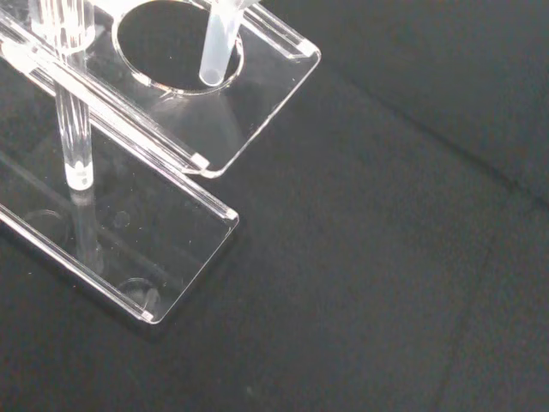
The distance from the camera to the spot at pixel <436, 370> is 37 centimetres.
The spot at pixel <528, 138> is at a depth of 50 centimetres.
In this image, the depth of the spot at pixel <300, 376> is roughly 34 centimetres.
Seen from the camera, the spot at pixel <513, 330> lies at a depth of 40 centimetres.
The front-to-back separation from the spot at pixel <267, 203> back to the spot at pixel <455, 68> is 12 centimetres.
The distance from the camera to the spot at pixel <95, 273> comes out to 33 centimetres.
